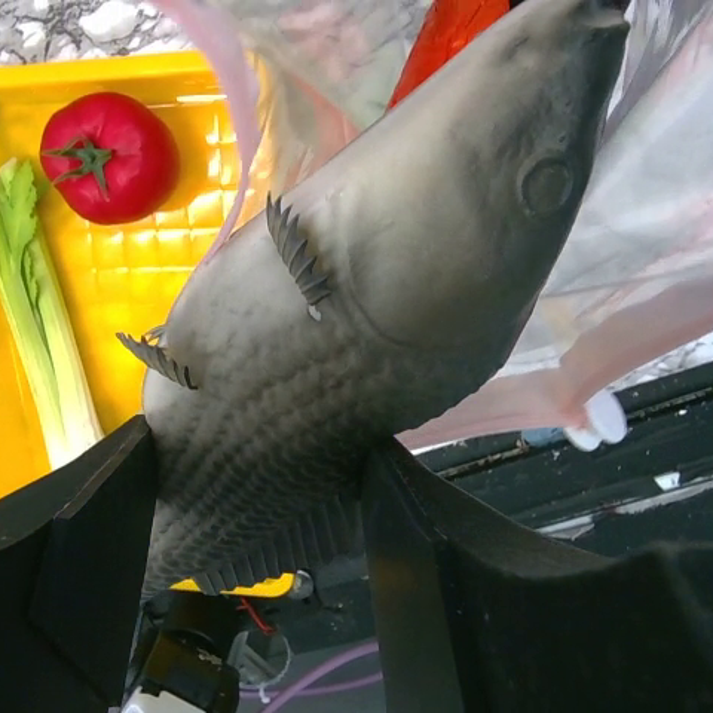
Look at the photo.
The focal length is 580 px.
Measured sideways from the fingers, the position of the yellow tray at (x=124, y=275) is eleven centimetres left.
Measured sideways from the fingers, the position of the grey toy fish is two centimetres right.
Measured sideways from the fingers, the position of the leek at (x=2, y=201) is nineteen centimetres left.
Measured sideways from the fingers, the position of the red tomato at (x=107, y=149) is ten centimetres left.
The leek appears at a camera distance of forty centimetres.
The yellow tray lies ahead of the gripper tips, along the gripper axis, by twenty-five centimetres.
